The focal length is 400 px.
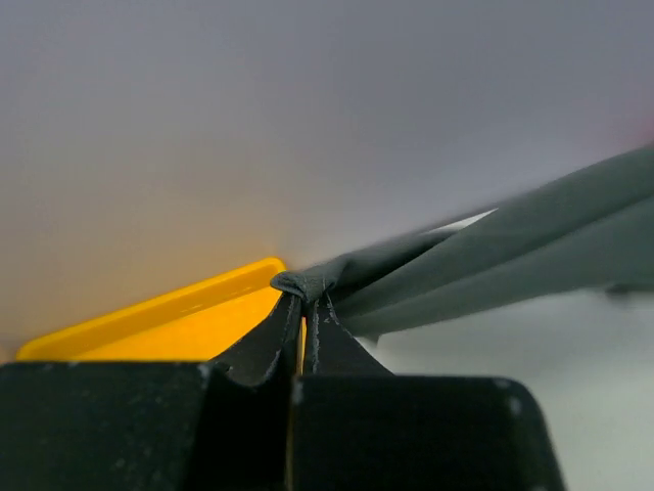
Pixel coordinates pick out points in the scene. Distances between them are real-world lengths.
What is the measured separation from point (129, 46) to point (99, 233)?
0.211 m

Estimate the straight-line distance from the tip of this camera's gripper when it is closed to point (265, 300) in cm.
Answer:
45.8

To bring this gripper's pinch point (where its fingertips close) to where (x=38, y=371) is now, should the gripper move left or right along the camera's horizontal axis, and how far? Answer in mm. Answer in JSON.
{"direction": "left", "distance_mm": 18}

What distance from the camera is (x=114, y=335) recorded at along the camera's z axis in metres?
0.561

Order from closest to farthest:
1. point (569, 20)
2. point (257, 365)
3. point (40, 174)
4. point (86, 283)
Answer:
point (257, 365), point (40, 174), point (569, 20), point (86, 283)

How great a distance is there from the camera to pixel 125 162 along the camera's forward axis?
34.7 centimetres

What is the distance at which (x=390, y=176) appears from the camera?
0.503m

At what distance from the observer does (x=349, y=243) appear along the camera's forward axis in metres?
0.612

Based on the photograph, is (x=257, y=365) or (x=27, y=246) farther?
(x=27, y=246)

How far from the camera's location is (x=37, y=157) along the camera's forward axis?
1.033ft

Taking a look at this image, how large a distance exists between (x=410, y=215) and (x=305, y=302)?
0.501 metres

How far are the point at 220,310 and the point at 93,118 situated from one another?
346mm

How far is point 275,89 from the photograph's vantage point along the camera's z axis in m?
0.339

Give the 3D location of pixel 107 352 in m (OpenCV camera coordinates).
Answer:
(-0.312, 0.149, 0.569)

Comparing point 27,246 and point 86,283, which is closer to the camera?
point 27,246

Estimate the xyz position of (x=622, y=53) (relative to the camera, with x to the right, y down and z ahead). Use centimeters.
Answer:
(34.4, -22.5, 45.8)

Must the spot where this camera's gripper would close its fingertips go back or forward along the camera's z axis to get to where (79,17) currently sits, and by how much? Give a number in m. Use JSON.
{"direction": "forward", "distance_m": 0.097}

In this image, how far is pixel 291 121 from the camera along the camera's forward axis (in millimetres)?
374

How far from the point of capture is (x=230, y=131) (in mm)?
360

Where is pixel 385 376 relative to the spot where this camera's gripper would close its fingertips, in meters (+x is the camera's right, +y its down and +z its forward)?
(0.011, -0.007, -0.116)

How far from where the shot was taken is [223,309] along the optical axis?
592 millimetres

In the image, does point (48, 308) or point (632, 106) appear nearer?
point (48, 308)

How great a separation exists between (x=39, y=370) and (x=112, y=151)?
13.84 inches

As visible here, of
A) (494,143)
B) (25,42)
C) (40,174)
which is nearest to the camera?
(25,42)

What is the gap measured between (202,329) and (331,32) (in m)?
0.432

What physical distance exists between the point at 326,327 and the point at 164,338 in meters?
0.540

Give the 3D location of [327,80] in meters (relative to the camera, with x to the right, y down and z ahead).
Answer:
(0.002, -0.147, 0.350)
